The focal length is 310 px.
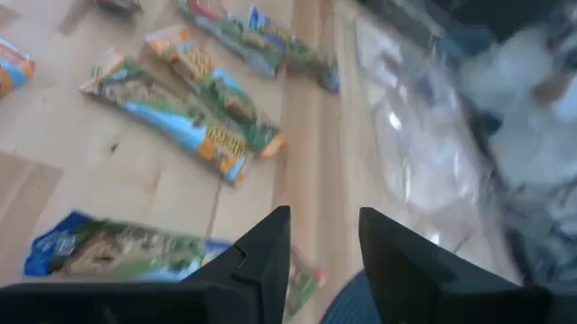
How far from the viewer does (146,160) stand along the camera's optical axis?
220mm

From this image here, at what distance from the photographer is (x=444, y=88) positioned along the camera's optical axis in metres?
0.61

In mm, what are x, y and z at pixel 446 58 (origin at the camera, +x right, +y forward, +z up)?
(346, 675, 226)

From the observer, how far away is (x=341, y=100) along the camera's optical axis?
0.39 metres

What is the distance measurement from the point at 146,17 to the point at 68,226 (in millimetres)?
201

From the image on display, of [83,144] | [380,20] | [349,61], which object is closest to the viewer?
[83,144]

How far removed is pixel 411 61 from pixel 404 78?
8.6 centimetres

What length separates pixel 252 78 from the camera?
320 millimetres

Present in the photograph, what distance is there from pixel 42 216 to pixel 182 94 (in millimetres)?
133

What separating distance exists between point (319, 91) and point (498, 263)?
0.34 metres

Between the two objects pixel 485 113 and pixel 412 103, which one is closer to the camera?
pixel 412 103

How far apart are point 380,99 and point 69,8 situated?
0.36m

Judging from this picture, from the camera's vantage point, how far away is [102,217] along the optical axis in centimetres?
18.9

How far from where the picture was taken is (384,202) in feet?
1.13

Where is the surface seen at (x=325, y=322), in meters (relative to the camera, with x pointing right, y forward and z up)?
(0.028, 0.234, -0.122)

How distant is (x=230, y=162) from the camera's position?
24.3cm

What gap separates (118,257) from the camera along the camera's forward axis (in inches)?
6.69

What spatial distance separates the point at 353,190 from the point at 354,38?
284 millimetres

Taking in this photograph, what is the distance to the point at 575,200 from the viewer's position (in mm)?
2734

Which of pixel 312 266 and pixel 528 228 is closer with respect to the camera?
pixel 312 266

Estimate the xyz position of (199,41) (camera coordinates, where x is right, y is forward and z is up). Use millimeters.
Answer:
(-85, 304, 116)

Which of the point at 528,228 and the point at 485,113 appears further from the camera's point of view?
the point at 485,113

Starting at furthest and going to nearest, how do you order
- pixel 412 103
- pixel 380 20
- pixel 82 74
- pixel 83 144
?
pixel 380 20
pixel 412 103
pixel 82 74
pixel 83 144
